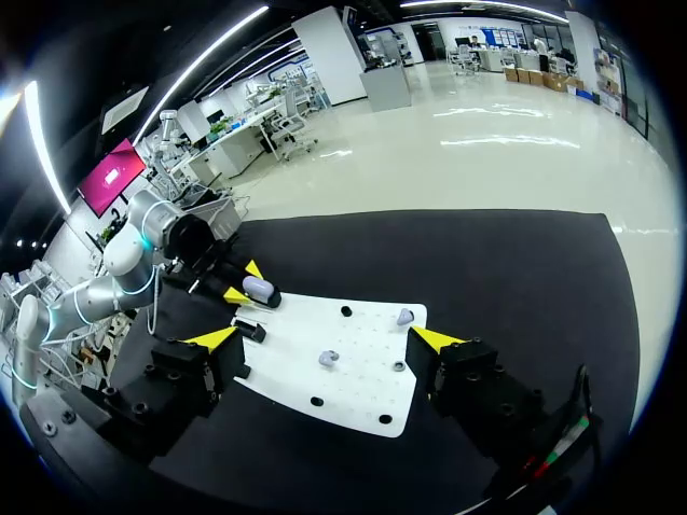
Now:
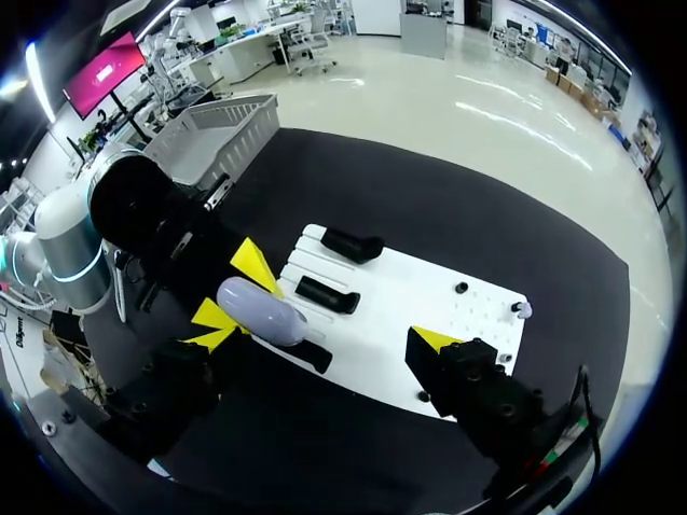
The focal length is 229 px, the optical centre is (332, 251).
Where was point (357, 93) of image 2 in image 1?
[343, 164]
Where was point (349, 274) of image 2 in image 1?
[272, 316]
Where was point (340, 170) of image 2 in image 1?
[276, 246]
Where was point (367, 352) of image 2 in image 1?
[280, 369]
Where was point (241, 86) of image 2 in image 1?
[239, 179]
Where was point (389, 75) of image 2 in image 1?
[367, 138]
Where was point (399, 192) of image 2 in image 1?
[313, 251]
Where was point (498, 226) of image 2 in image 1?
[399, 250]
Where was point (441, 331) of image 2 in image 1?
[335, 348]
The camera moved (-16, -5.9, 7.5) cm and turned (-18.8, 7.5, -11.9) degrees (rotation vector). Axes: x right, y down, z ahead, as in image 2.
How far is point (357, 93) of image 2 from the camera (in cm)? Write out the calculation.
In image 1: (343, 164)
Lens distortion: too large to triangulate
Estimated depth: about 180.9 cm
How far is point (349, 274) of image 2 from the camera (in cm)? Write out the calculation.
In image 1: (272, 316)
Lens distortion: small
Corrected for the turn = (272, 316) rotated by (18.8, -7.5, 11.9) degrees = (236, 224)
Disparity in x = 236 - 349 = -113 px
Pixels from centre = 236 - 332 = -96 px
Depth = (focal length * move right - pixels from centre * move ahead) / disparity = (229 * (-16) - (-96) * 7.5) / (-113) = (-3664 - (-720)) / (-113) = -2944 / (-113) = 26.1 cm
